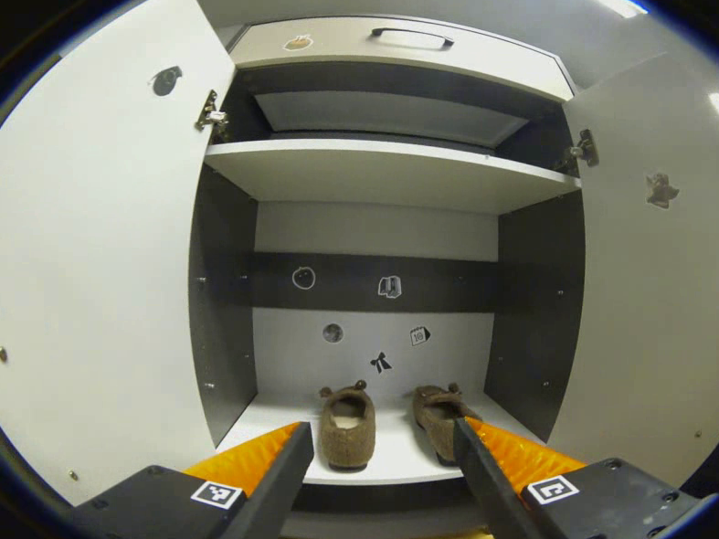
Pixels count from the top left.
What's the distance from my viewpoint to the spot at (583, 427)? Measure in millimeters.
About 228 mm.

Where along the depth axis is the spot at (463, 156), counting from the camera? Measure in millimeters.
Depth: 327 mm.

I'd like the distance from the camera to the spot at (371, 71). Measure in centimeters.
35 cm or so.

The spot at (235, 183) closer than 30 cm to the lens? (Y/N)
N.

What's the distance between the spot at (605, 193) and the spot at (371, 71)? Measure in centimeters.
Straight line: 38 cm.

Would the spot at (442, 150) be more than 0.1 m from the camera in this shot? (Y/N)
Y.

